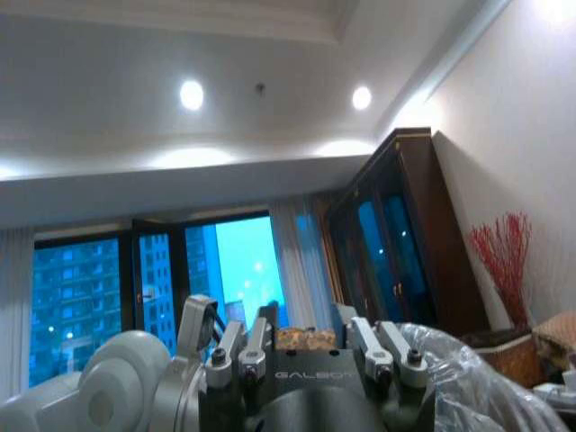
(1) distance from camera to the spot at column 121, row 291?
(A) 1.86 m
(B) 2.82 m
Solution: B
